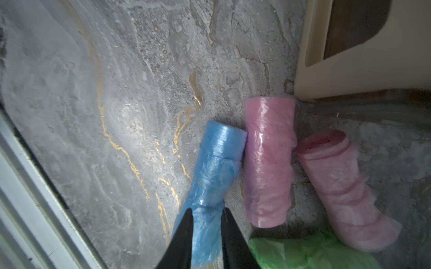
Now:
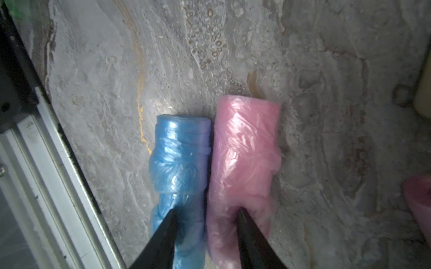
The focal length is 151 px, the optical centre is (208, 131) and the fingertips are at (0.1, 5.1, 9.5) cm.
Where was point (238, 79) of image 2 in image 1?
[182, 79]
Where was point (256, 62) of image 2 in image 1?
[194, 66]
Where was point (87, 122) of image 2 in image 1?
[47, 123]
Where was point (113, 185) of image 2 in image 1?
[79, 179]
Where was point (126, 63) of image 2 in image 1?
[84, 68]
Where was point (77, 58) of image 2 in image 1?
[32, 64]
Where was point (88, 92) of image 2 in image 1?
[46, 95]
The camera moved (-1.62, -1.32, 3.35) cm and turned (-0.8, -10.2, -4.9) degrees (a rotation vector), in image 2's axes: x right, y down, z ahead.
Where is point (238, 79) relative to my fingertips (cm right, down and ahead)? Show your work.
Match in image 1: (182, 79)
Lens distortion: small
With the camera's turn undone = (182, 79) rotated by (0.8, 10.2, 4.9) degrees = (214, 76)
Disparity in x = 214 - 238 = -24 px
Pixels from centre = 214 - 208 = 6 px
Depth = (focal length × move right - pixels from centre × move ahead) / disparity = (151 × (-1.62) - 6 × 3.35) / (-24) = (-244.62 - 20.1) / (-24) = -264.72 / (-24) = 11.0 cm
Right of the camera ≈ 2.2 cm
Down from the camera ≈ -3.6 cm
From the fingertips = (right, down, depth) - fingertips = (2.2, -3.6, 11.0) - (0.1, 5.1, 9.5) = (2.1, -8.7, 1.5) cm
Between the fingers? no
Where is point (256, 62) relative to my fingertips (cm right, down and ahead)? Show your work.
Match in image 1: (194, 66)
Lens distortion: small
With the camera's turn undone = (194, 66) rotated by (0.8, 10.2, 4.9) degrees = (227, 63)
Disparity in x = 227 - 256 = -29 px
Pixels from centre = 227 - 208 = 19 px
Depth = (focal length × move right - pixels from centre × move ahead) / disparity = (151 × (-1.62) - 19 × 3.35) / (-29) = (-244.62 - 63.65) / (-29) = -308.27 / (-29) = 10.6 cm
Right of the camera ≈ 3.4 cm
Down from the camera ≈ -4.6 cm
From the fingertips = (right, down, depth) - fingertips = (3.4, -4.6, 10.6) - (0.1, 5.1, 9.5) = (3.3, -9.7, 1.1) cm
Between the fingers? no
